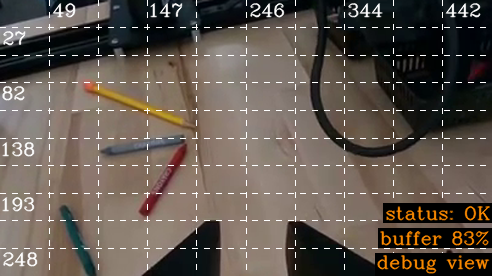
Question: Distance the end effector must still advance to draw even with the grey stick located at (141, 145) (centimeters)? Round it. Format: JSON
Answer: {"answer_cm": 29}

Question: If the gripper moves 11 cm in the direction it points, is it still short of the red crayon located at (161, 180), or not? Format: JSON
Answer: {"answer": true}

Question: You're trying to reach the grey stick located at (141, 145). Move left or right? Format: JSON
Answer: {"answer": "left"}

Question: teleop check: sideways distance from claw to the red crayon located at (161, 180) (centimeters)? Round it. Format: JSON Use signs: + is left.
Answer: {"left_cm": 7}

